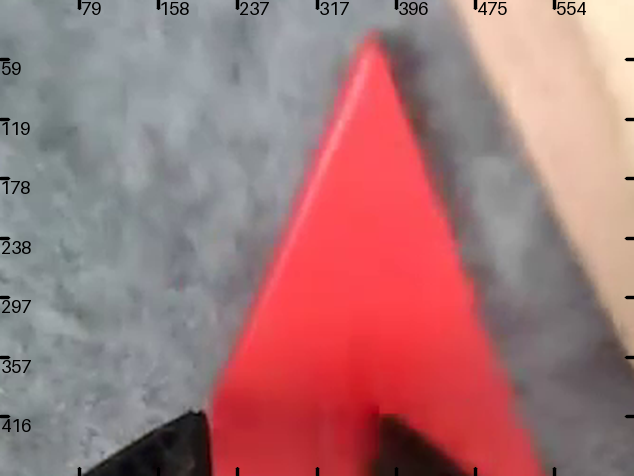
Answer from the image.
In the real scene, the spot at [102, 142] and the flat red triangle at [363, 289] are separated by 4 cm, point to point.
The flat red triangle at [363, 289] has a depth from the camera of 12 cm.
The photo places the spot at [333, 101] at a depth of 11 cm.
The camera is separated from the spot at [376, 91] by 11 cm.
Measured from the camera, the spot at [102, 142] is 12 cm away.
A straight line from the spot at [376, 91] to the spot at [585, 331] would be 5 cm long.
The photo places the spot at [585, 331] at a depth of 13 cm.
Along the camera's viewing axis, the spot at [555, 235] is 12 cm out.
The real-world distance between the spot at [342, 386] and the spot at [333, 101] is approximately 4 cm.
